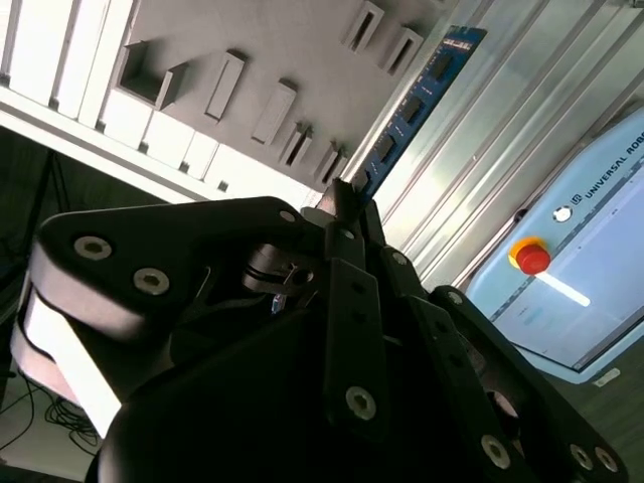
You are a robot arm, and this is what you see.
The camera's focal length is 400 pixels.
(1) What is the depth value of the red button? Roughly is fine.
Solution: 38 cm
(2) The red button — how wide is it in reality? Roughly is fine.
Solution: 3 cm
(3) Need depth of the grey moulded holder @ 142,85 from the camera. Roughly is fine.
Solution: 32 cm
